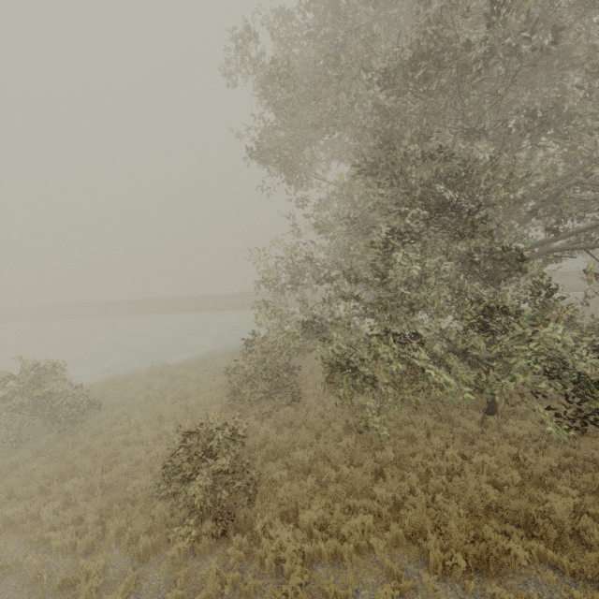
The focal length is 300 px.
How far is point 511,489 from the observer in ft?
24.9

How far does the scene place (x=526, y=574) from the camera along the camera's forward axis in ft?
19.9

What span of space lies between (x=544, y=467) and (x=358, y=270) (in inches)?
300

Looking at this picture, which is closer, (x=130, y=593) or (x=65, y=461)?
(x=130, y=593)

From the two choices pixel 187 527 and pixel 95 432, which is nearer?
pixel 187 527

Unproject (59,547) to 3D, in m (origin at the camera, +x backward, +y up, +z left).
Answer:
(-7.38, -6.12, 5.91)

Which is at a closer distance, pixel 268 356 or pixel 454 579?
pixel 454 579

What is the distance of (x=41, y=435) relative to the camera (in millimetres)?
11852

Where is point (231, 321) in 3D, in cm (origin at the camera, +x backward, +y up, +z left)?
(-2773, -204, 628)

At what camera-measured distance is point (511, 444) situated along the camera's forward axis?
31.8ft

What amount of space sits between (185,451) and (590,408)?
9413 millimetres

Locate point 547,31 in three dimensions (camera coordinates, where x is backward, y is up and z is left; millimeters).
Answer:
(-6359, 5694, -5276)

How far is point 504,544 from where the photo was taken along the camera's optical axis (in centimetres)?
627

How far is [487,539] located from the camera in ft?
22.0

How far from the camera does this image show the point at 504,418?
10477 millimetres

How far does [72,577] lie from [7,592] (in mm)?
1557

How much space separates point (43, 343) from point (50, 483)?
23155mm

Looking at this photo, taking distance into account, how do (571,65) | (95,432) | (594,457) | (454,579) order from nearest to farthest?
(454,579), (571,65), (594,457), (95,432)

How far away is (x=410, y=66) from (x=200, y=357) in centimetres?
1824

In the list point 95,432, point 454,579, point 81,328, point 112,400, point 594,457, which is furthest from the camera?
point 81,328

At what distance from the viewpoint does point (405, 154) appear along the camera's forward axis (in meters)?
6.46

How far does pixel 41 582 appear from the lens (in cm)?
645
